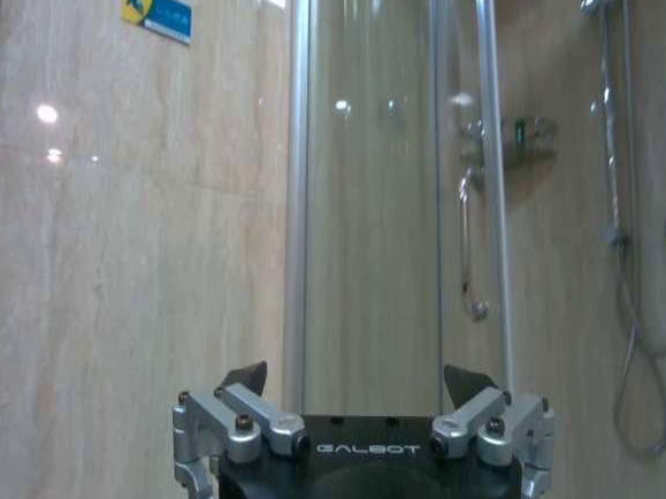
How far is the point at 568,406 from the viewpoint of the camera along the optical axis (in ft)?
3.645

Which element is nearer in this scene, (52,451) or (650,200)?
(52,451)

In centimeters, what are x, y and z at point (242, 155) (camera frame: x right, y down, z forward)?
(-18.9, -14.8, 78.8)

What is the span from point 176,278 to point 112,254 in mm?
108

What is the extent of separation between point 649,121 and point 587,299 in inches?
16.00

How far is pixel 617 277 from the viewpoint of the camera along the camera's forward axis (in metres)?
1.048

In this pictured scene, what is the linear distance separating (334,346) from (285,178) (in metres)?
0.306

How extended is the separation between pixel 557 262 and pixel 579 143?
288mm

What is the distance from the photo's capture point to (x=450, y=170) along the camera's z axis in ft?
1.774

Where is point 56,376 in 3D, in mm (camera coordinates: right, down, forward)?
(-427, 148, 582)

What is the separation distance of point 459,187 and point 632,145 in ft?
2.856

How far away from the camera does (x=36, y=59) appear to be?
0.600m

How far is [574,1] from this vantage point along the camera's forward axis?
46.87 inches

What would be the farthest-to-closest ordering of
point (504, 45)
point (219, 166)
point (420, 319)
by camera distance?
point (504, 45)
point (219, 166)
point (420, 319)

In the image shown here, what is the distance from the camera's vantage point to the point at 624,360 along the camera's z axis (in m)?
1.019

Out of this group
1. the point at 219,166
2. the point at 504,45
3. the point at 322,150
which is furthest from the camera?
the point at 504,45

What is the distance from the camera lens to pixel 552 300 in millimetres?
1177

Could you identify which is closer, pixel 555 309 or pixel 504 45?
pixel 555 309

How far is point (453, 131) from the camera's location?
1.792 ft

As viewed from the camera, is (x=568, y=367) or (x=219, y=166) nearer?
(x=219, y=166)

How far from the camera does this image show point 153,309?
2.191 ft

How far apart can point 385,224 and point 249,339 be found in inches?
13.12

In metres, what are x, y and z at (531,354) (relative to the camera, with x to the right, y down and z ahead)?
(0.652, 0.258, 1.209)
